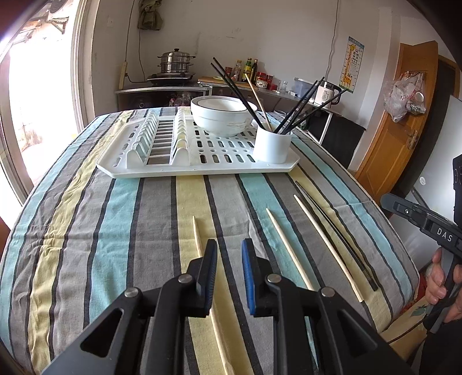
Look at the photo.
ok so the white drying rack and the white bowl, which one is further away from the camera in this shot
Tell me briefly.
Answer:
The white bowl, by depth.
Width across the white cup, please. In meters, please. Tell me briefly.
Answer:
I'd estimate 0.065 meters.
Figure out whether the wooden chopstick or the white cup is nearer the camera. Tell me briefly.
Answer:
Should be the wooden chopstick.
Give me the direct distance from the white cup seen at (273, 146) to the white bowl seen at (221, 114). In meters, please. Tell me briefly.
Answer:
Just about 0.120 meters.
